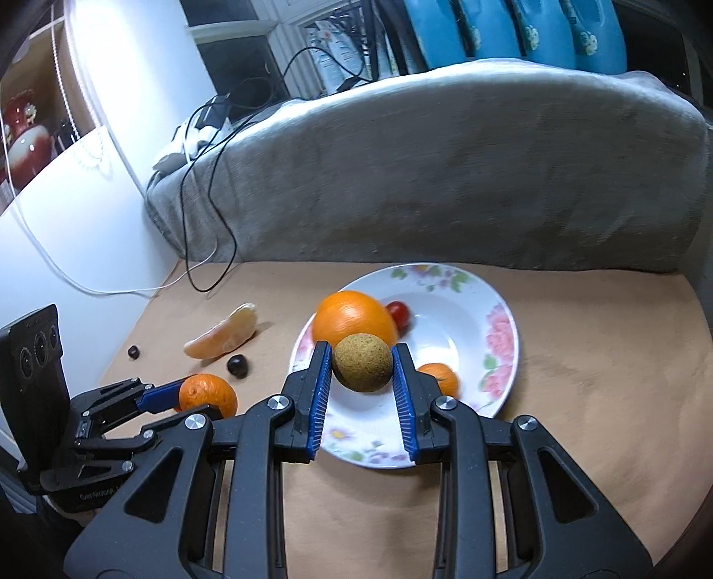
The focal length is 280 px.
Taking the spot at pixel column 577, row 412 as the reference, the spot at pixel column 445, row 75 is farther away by 0.025 metres.
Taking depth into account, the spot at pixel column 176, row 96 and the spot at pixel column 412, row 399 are 0.728 metres apart.
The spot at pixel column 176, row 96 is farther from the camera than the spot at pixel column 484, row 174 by 0.227 metres.
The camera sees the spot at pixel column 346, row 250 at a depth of 0.326 metres.
